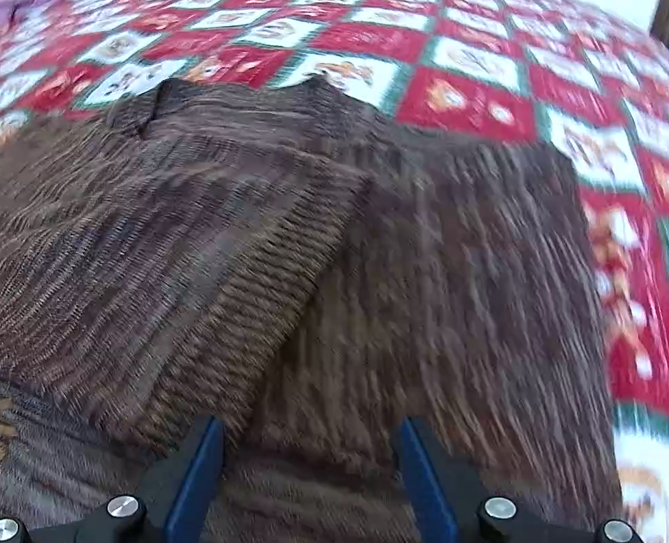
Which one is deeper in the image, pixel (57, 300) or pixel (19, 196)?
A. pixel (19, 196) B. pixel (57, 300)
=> A
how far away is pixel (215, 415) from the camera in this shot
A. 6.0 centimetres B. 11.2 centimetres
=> B
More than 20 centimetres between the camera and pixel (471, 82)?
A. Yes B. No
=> A
